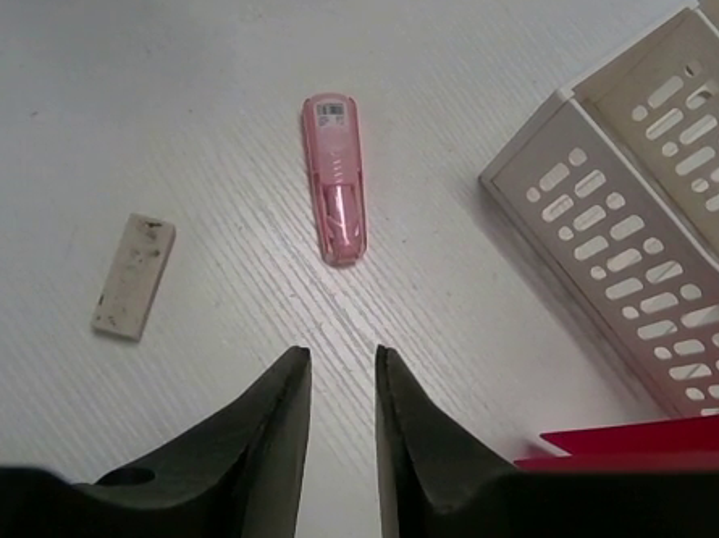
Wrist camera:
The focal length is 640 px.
From the camera's view, which side of the gripper, left or right, is opposite the side the grey eraser is on? Right.
If the gripper moved left, as seen from its wrist camera, would that carry it toward the grey eraser? Yes.
